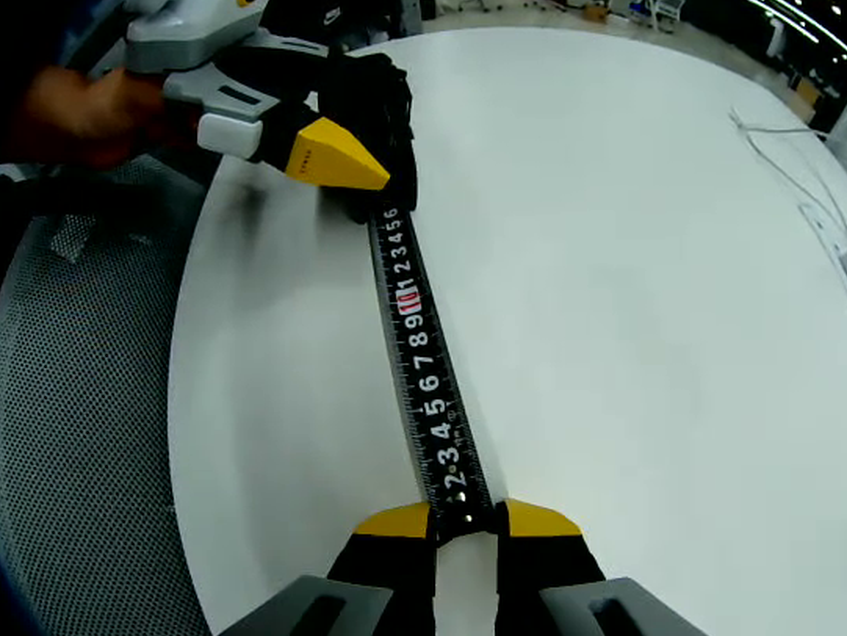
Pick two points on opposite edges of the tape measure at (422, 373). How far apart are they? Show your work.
Real size ≈ 2.3 cm
Edge pixels: (395, 381), (451, 365)
Size in the image = sqrt((451 - 395)^2 + (381 - 365)^2) = 58 px
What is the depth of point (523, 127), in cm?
21.2
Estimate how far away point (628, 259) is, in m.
0.17
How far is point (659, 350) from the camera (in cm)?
14.6
